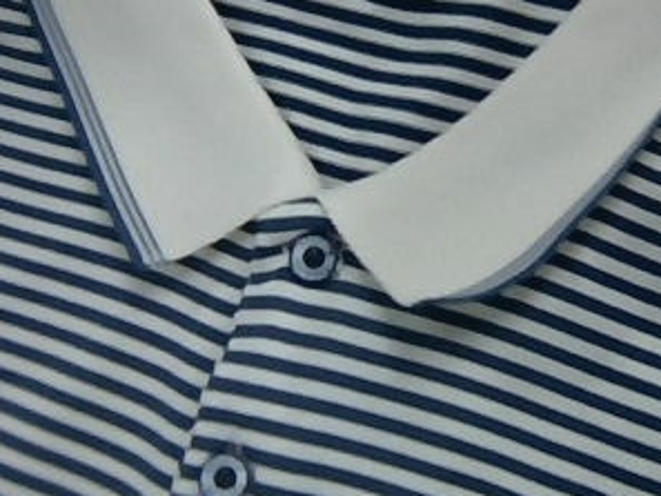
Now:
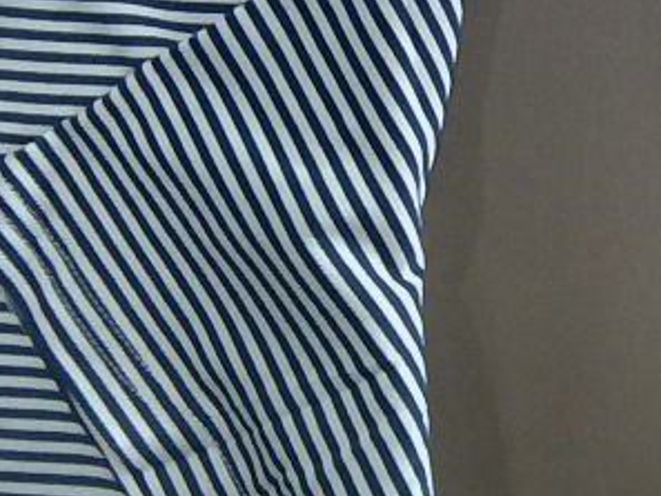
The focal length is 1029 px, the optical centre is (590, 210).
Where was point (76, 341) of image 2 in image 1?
out of view
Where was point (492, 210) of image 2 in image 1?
out of view
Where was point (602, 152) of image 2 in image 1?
out of view
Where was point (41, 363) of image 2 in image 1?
out of view
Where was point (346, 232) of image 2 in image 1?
out of view
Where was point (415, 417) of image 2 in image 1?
out of view
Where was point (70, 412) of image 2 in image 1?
out of view
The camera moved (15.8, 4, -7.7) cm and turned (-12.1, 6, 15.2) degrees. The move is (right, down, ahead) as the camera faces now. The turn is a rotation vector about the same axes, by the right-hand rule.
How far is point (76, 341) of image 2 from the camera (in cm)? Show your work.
In image 1: out of view, so can't triangulate
Depth by eye: about 29.0 cm
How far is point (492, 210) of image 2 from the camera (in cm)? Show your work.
In image 1: out of view, so can't triangulate
Depth by eye: about 29.5 cm
